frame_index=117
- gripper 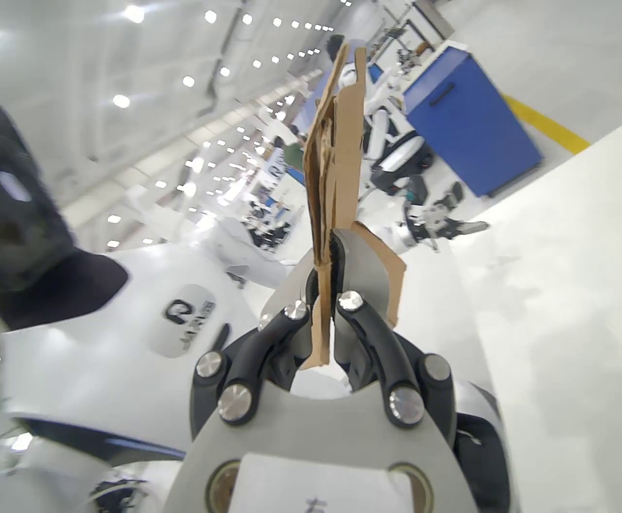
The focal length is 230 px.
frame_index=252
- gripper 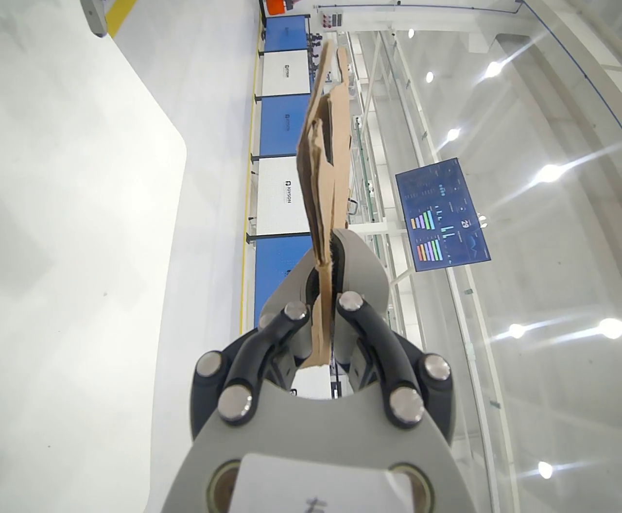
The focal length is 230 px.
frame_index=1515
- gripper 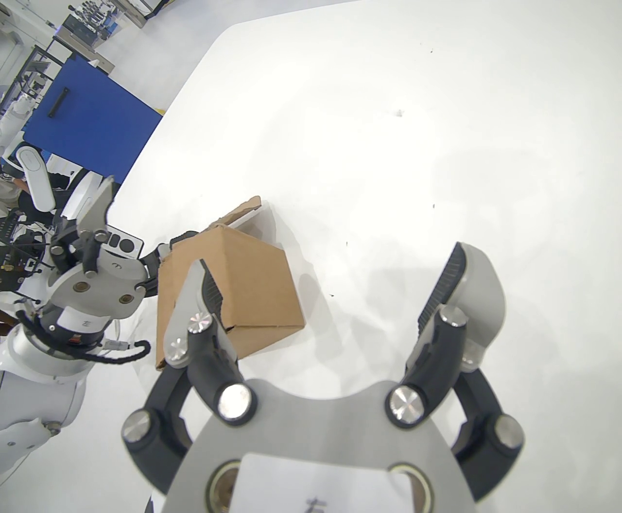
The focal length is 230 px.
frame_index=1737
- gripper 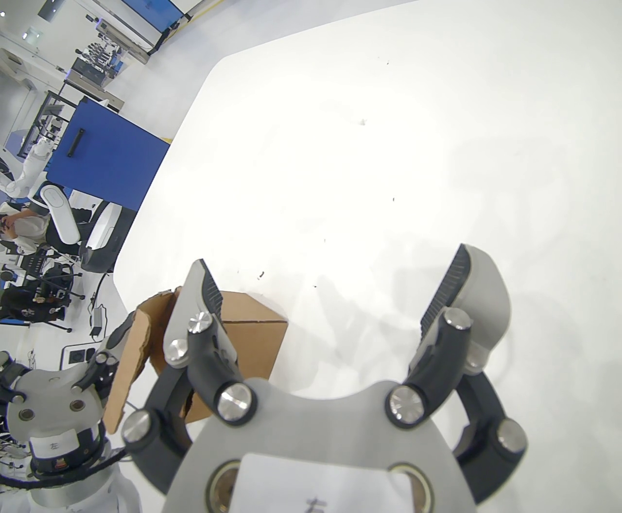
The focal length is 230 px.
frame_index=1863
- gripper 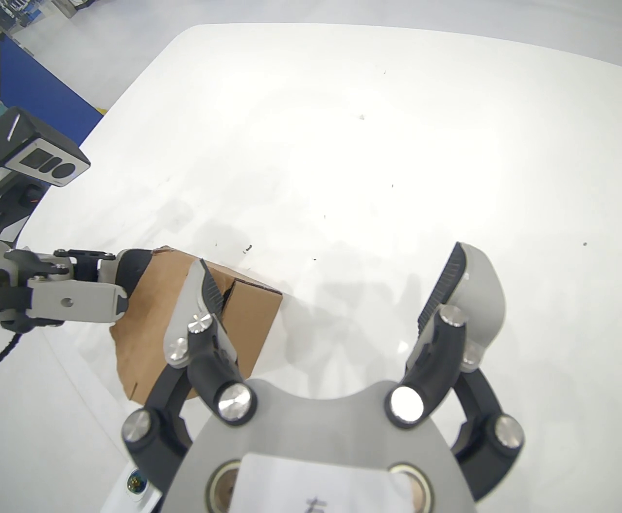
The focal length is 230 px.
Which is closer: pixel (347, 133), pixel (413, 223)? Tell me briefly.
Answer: Pixel (413, 223), by the look of it.
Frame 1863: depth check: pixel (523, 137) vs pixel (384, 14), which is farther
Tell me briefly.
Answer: It would be pixel (384, 14).
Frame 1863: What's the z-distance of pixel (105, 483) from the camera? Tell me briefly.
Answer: Approximately 0.20 m.
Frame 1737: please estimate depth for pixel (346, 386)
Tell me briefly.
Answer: About 0.19 m.
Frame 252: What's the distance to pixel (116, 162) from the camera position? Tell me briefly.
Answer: Around 0.47 m.
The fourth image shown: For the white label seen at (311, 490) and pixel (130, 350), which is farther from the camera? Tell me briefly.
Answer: The more distant is pixel (130, 350).
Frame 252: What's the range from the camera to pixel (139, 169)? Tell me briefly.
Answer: Estimated at 0.54 m.
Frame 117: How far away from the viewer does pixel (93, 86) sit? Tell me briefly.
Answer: I'd estimate 2.89 m.
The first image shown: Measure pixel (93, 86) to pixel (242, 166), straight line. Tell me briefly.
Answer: Around 3.30 m.
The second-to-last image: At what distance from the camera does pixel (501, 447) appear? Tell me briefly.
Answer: That's 0.06 m.
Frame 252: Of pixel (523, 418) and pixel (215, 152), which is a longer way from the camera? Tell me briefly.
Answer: Probably pixel (523, 418).
